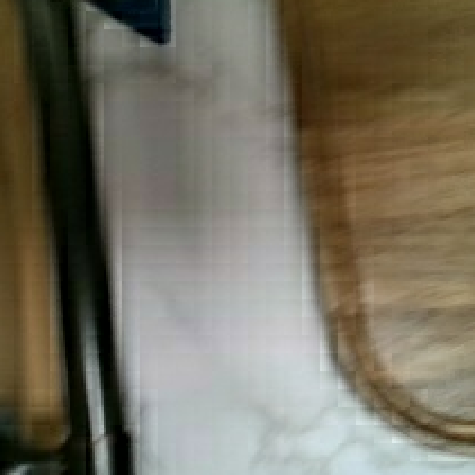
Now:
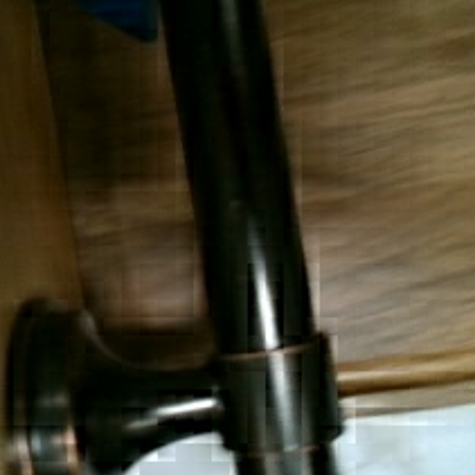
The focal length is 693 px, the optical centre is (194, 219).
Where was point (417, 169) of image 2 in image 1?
out of view
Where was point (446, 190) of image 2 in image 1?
out of view
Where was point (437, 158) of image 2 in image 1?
out of view
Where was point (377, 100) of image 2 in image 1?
out of view
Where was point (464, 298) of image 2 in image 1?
out of view
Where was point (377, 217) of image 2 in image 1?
out of view
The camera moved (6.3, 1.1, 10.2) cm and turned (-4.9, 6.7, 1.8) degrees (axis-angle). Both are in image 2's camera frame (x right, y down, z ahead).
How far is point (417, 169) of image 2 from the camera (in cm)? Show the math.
In image 1: out of view, so can't triangulate
Depth by eye ~ 21.1 cm
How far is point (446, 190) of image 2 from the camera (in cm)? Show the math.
In image 1: out of view, so can't triangulate
Depth by eye ~ 21.0 cm
